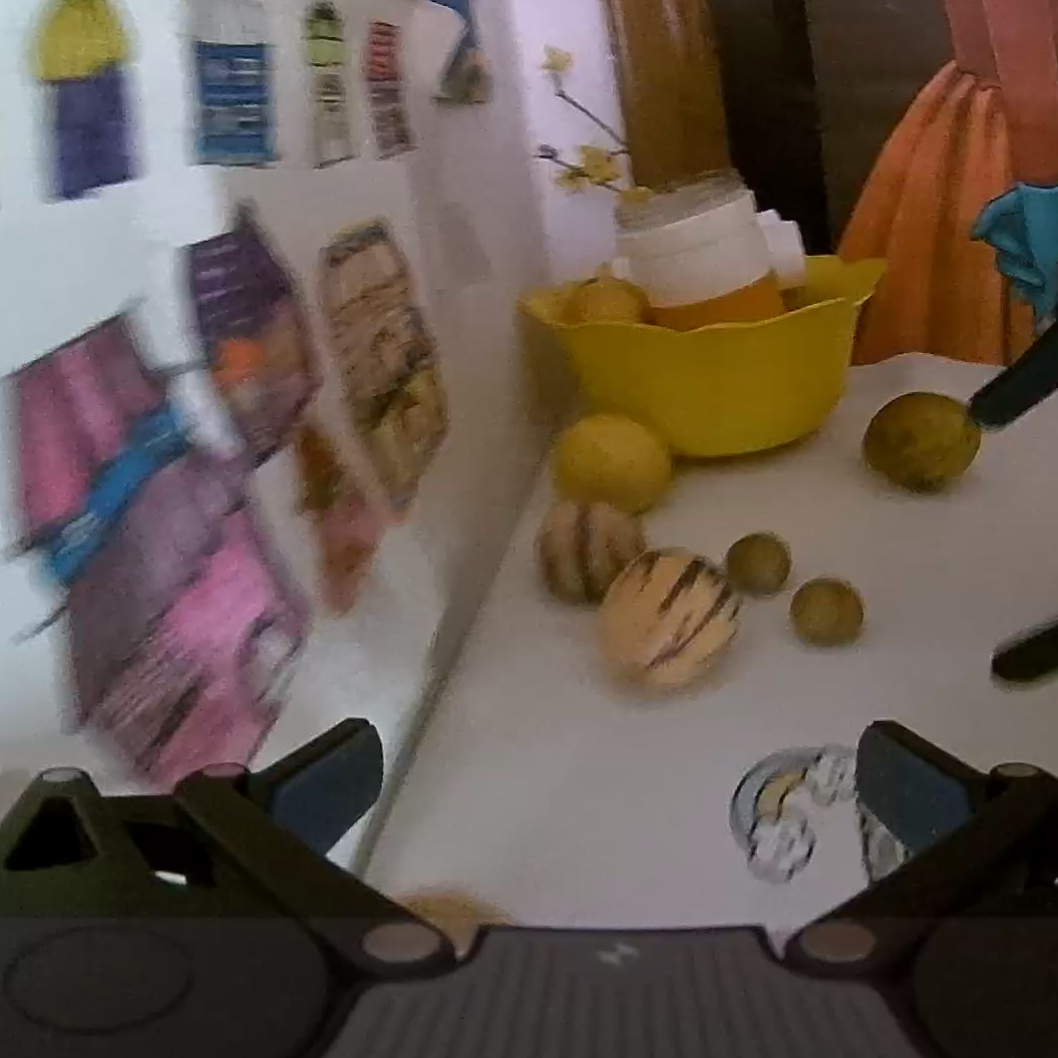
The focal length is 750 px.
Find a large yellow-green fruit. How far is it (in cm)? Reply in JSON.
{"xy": [604, 459], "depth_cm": 38.2}
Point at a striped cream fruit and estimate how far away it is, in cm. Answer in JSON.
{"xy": [671, 613], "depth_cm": 26.4}
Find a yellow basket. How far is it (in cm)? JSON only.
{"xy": [732, 386], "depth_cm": 38.7}
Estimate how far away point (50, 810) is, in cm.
7.5
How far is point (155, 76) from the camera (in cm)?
12.6
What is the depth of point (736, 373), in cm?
38.0
